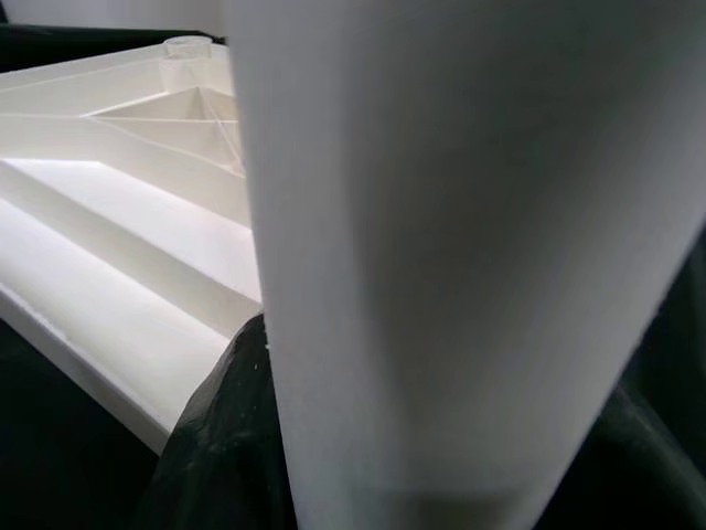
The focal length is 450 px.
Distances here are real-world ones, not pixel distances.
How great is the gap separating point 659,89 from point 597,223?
0.046 ft

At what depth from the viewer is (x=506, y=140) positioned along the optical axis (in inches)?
1.79

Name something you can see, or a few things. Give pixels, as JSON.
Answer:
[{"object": "tabletop", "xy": [120, 254]}]

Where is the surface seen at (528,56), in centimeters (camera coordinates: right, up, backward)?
(1.7, 2.0, -4.3)

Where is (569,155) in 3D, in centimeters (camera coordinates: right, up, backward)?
(2.2, 1.0, -4.5)

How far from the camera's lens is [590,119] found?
0.044 metres

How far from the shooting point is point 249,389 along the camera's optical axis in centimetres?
6.2

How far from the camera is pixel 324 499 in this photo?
0.058 metres

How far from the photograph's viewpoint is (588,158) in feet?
0.147

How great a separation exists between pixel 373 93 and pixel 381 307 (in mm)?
26

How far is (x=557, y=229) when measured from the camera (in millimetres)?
48

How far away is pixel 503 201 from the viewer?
48 millimetres

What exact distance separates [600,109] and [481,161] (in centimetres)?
1.2

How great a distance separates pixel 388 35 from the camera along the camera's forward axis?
47 mm

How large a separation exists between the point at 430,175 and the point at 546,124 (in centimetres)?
1.2
